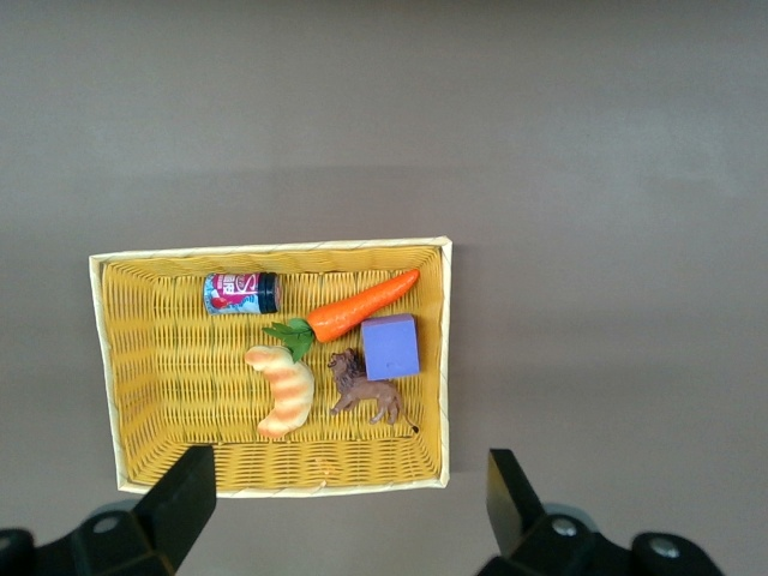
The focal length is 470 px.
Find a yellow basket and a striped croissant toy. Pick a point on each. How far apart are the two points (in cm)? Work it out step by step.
Yellow basket: at (183, 387), depth ≈ 58.1 cm
Striped croissant toy: at (292, 381), depth ≈ 54.5 cm
Difference in the image plane ≈ 14.6 cm
Depth difference = 58.1 - 54.5 = 3.6 cm
Straight-line distance = sqrt(difference in the image plane^2 + depth difference^2) = sqrt(14.6^2 + 3.6^2) = 15.0 cm
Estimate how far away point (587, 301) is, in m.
0.577
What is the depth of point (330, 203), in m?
0.553
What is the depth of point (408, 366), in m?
0.521
